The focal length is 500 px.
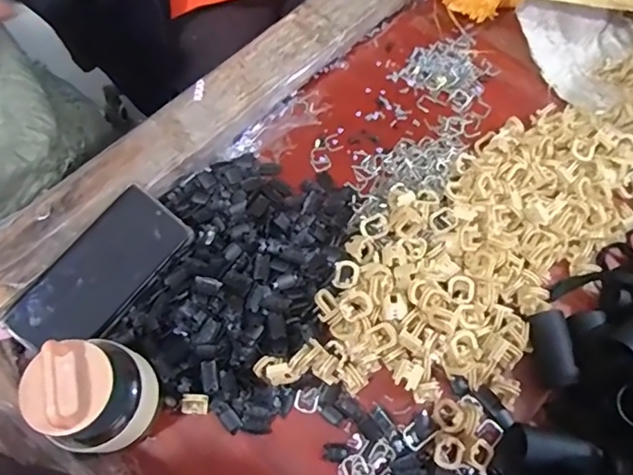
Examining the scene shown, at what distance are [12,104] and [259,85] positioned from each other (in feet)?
0.90

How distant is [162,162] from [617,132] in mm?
444

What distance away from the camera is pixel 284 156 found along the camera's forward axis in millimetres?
523

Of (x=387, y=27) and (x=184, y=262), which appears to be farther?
(x=387, y=27)

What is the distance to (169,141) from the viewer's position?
0.49 metres

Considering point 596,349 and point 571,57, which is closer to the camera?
point 596,349

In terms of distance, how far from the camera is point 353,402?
1.391 ft

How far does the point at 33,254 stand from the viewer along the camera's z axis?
0.45m

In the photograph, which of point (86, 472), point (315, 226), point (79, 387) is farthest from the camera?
point (315, 226)

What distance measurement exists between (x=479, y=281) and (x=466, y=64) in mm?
261

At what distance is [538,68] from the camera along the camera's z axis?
0.55 metres

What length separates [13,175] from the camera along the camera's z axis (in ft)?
1.67

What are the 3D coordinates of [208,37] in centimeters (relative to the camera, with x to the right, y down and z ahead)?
(-13.9, -25.7, 64.4)

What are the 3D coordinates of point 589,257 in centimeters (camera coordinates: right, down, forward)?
(24.9, 1.9, 46.8)

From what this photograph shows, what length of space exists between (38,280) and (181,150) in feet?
0.57

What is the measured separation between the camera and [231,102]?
1.658 ft

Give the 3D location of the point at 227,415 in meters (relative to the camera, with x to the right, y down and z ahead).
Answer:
(-0.074, 0.149, 0.419)

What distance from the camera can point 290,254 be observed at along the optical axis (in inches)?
17.49

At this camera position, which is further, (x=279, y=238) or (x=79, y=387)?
(x=279, y=238)

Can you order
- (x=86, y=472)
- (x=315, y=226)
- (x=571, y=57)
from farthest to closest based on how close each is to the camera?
(x=571, y=57)
(x=315, y=226)
(x=86, y=472)

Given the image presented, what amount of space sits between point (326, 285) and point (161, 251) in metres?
0.15

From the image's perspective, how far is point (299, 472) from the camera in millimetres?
406

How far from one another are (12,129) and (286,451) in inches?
17.41
